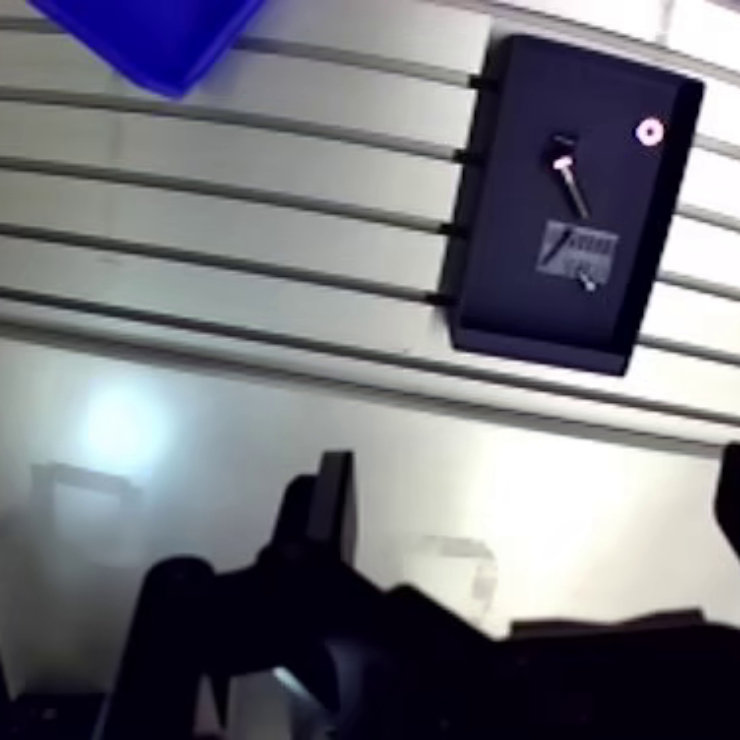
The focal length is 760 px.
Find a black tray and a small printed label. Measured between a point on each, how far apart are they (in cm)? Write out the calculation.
Black tray: at (512, 276), depth ≈ 50.2 cm
Small printed label: at (579, 248), depth ≈ 49.3 cm
Difference in the image plane ≈ 4.8 cm
Depth difference = 50.2 − 49.3 = 0.9 cm
Distance = √(difference in the image plane² + depth difference²) = √(4.8² + 0.9²) = 4.9 cm
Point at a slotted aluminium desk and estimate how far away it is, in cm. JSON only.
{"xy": [168, 237], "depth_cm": 49.4}
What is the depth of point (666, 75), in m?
0.427
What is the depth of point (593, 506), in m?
0.584
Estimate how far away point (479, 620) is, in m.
0.632
